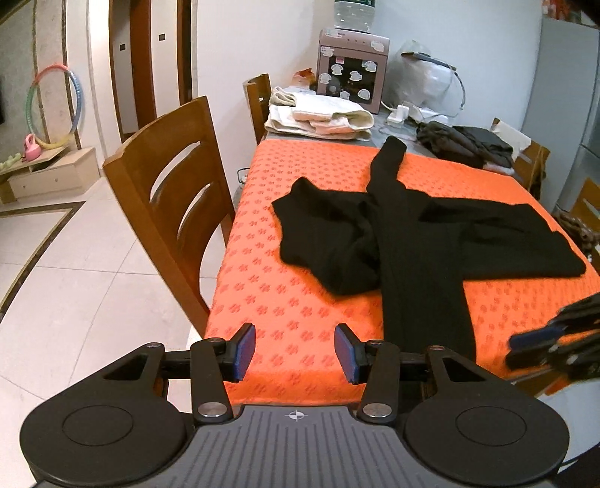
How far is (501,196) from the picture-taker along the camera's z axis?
1.876 ft

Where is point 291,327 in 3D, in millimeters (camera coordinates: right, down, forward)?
(-5, 64, 270)

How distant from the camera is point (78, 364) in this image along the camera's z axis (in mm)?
916

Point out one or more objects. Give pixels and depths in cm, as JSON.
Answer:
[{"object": "black garment", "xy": [412, 240], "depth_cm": 35.8}]

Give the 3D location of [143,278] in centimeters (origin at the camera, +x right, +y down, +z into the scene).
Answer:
(-80.6, 8.6, 132.5)

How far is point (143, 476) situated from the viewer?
0.035 meters

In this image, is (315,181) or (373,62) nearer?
(315,181)

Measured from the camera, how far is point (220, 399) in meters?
0.064

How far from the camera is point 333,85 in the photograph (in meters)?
0.974

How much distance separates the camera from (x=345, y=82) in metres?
0.959

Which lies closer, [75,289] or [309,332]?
[309,332]

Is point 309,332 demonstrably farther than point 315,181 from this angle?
No

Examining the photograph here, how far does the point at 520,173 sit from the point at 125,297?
2.095 m

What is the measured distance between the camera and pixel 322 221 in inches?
15.01

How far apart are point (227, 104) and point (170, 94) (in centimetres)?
235.8

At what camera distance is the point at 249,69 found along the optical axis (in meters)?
1.093

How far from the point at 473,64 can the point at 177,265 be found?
1.625 metres

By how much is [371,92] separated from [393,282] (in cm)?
100.7
